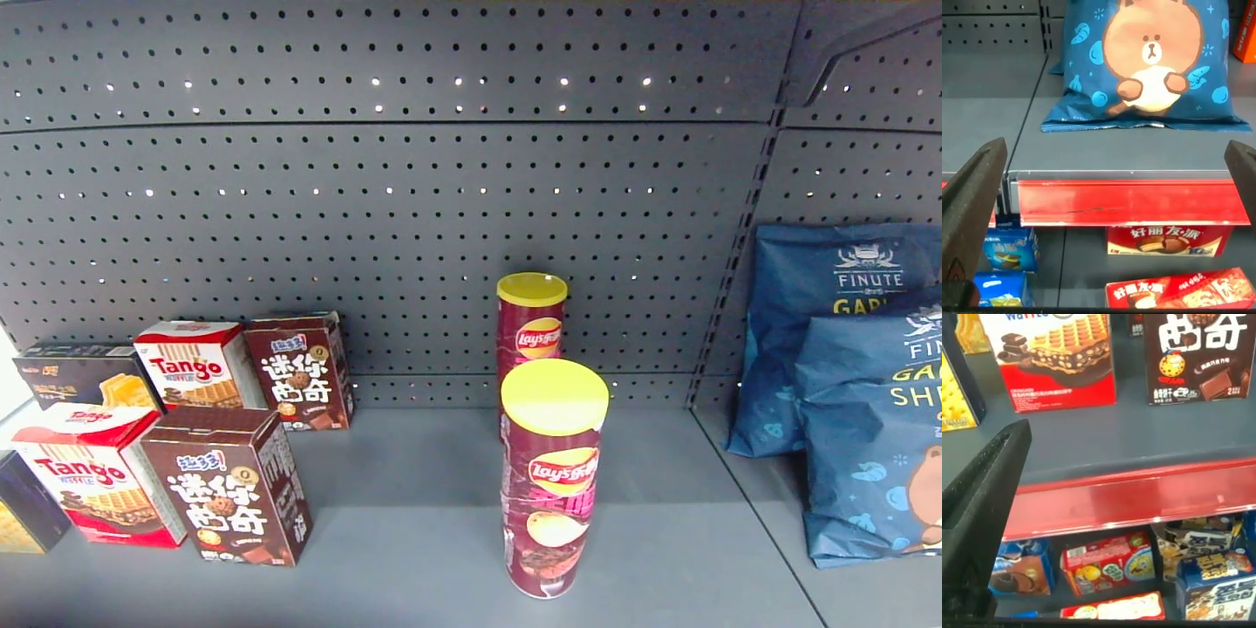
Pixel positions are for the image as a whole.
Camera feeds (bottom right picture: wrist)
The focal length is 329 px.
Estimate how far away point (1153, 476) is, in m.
0.241
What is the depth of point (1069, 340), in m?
0.265
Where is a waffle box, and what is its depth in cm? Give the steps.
Location: (1052, 334)
Endpoints: (990, 341), (1108, 330)
Span in the image = √((1108 - 990)² + (341 - 330)²) = 119 px
True span ≈ 9.7 cm
Depth = focal length × true span / span in the image = 329 × 9.7 / 119 = 26.8 cm
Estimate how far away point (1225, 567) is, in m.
0.457
